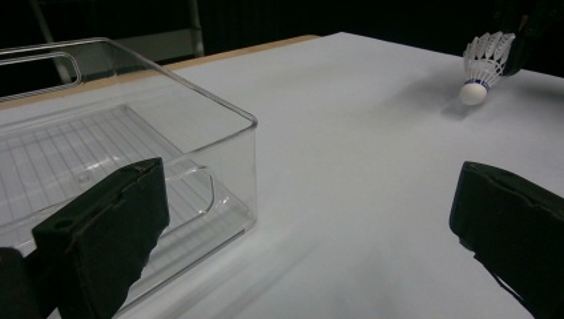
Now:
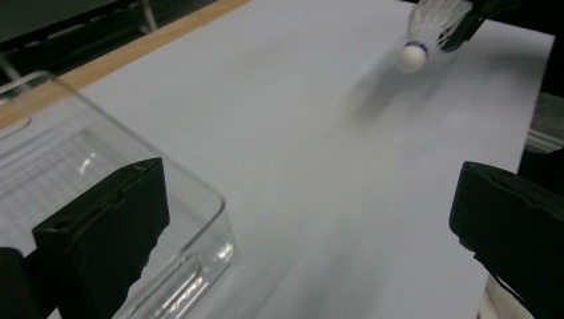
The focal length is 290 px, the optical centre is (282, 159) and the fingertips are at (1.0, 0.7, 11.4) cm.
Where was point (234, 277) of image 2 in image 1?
[248, 245]
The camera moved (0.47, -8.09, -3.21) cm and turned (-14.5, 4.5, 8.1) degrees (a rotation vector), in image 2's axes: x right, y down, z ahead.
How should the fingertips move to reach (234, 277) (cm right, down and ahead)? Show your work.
In image 1: (248, 245)
Lens distortion: small
Without the rotation = (248, 245) rotated by (14.5, -4.5, -8.1) degrees = (234, 175)
Disparity in y = 175 - 277 = -102 px
Pixels from centre = 175 - 159 = 16 px
Depth = (focal length * move down - pixels from centre * move ahead) / disparity = (290 * (-8.09) - 16 * (-3.21)) / (-102) = (-2346.1 - (-51.36)) / (-102) = -2294.74 / (-102) = 22.5 cm
Right of the camera = (x - centre x) * depth / focal length = (234 - 282) * 22.5 / 290 = -3.7 cm
Down from the camera = (y - centre y) * depth / focal length = (277 - 159) * 22.5 / 290 = 9.2 cm
Offset = (right, down, depth) - fingertips = (-3.7, 9.2, 22.5) - (1.0, 0.7, 11.4) = (-4.7, 8.5, 11.1) cm
Between the fingers? no
